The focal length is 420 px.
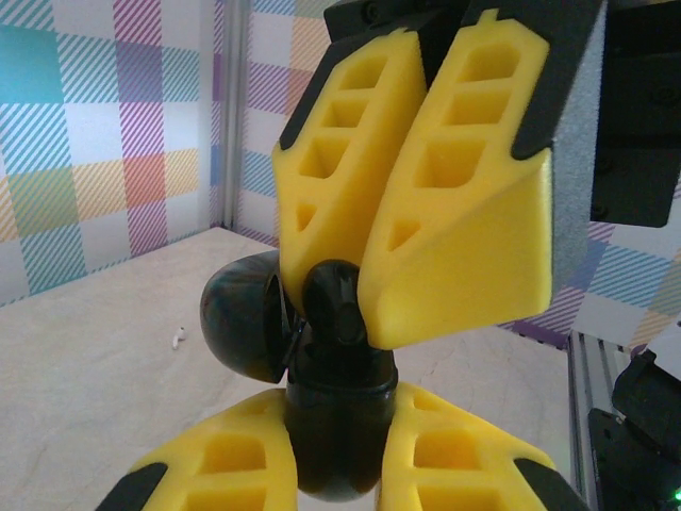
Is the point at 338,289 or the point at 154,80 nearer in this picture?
the point at 338,289

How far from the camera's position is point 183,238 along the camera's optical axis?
0.875m

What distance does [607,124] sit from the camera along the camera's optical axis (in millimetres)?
102

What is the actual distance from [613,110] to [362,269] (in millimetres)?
80

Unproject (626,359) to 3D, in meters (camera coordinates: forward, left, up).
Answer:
(0.660, -0.465, -0.163)

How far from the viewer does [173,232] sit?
843mm

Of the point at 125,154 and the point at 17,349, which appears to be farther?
the point at 125,154

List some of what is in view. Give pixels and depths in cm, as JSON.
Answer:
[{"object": "tiny white earbud", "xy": [178, 339], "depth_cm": 54.4}, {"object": "black charging case", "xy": [338, 454], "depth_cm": 6.9}]

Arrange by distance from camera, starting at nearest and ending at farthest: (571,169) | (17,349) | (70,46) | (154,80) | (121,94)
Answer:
(571,169)
(17,349)
(70,46)
(121,94)
(154,80)

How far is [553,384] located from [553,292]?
592 millimetres

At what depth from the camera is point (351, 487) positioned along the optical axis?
0.073 meters

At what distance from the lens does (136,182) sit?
2.375 feet

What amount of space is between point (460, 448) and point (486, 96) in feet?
0.193

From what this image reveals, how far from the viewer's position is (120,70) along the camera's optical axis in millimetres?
638

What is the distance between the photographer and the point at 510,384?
562 mm

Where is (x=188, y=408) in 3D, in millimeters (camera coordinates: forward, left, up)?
(445, 156, -162)

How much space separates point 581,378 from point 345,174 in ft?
2.142

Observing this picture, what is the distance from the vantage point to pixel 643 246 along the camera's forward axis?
638 mm
